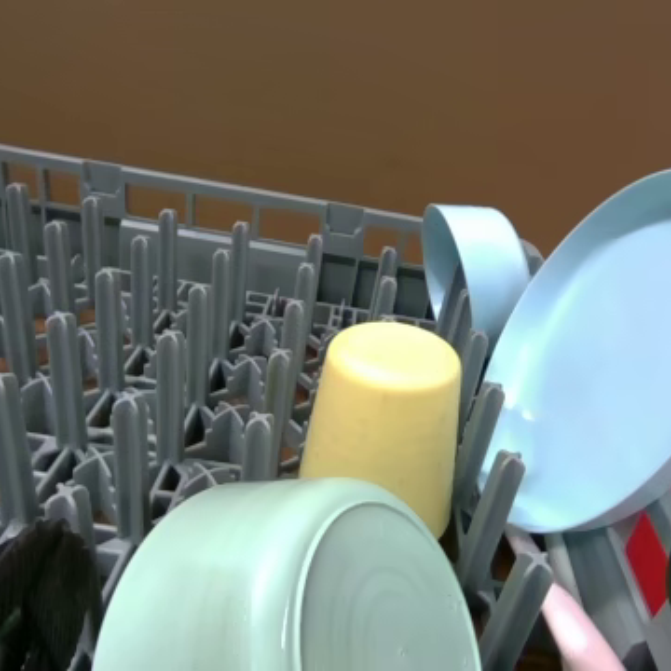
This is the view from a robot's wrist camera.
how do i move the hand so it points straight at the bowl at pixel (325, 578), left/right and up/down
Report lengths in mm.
13 millimeters to the left, 48 millimeters down
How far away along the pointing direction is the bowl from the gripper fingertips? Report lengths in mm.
38 millimeters
